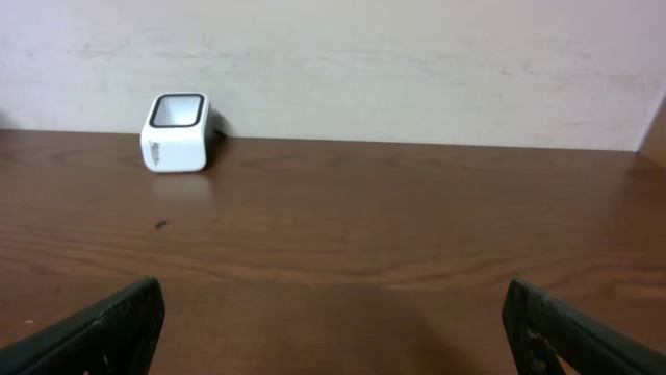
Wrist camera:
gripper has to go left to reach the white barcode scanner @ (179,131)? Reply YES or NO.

YES

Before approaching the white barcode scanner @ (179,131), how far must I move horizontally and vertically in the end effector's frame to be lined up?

To line the gripper up with the white barcode scanner @ (179,131) in its own frame, it should move 21.4 centimeters left and 5.6 centimeters down.

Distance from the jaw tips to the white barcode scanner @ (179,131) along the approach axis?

To be level with the white barcode scanner @ (179,131), the gripper must still advance 38.9 centimeters.

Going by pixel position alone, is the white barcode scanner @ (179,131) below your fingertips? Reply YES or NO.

NO.

